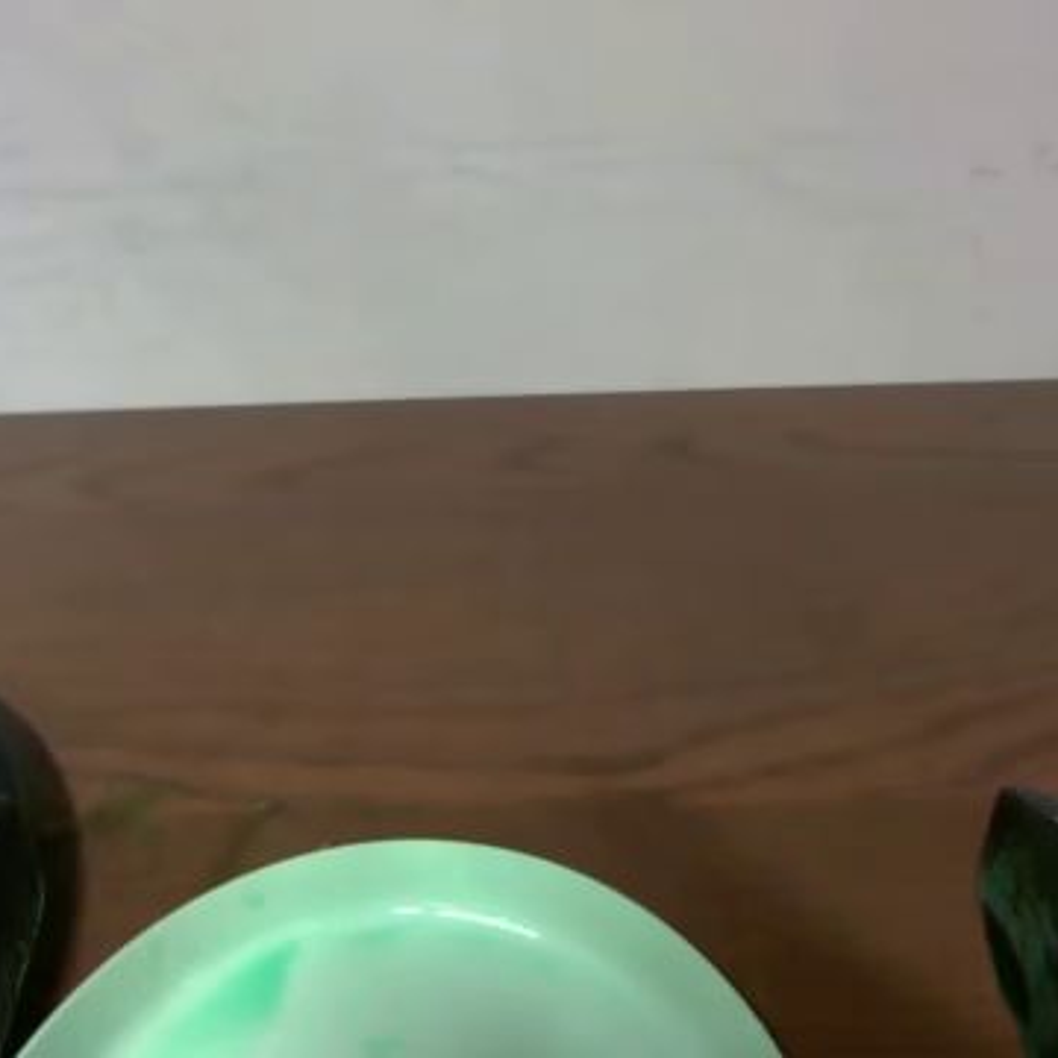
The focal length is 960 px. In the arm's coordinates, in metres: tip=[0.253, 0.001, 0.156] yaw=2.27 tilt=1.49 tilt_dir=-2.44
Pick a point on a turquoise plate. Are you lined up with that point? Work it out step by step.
Turquoise plate: pixel (392, 950)
Going straight down, the gripper lands: below the image
Gap right in the image ≈ -0.037 m
Gap up in the image ≈ 0.105 m
Image right, in the arm's axes = (cos(yaw), sin(yaw)) = (cos(2.27), sin(2.27)) = (-0.644, 0.765)
Image up, in the arm's axes = (-sin(yaw), cos(yaw)) = (-0.765, -0.644)
Move = gap right × image right + gap up × image up = -0.037 × (-0.644, 0.765) + 0.105 × (-0.765, -0.644) = (-0.056, -0.096) m
Target = tip + move = (0.253, 0.001) + (-0.056, -0.096) = (0.197, -0.095) m
Distance to move = √((-0.056)² + (-0.096)²) = 0.111 m
Lined up (within 0.02 m)? 0.111 ≥ 0.02, so no
